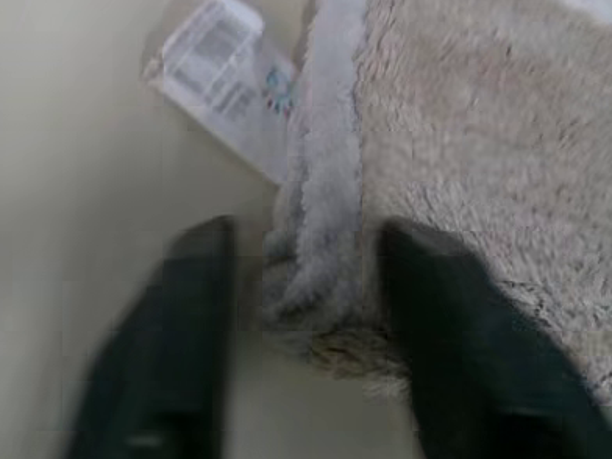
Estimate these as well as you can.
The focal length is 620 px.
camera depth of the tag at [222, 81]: 4.5 inches
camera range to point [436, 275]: 3.3 inches
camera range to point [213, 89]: 4.5 inches
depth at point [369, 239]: 4.2 inches
